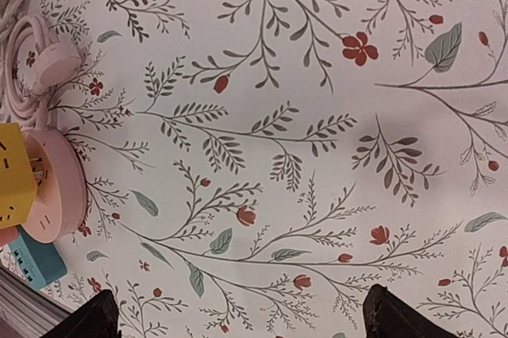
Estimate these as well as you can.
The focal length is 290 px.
What horizontal-and-vertical displacement aligns the gripper with the yellow cube? (Unit: cm)
left by 14.8 / up by 1.3

What is the depth gap between the gripper fingertips and the yellow cube, along the approach direction only? (Unit: cm)
5.7

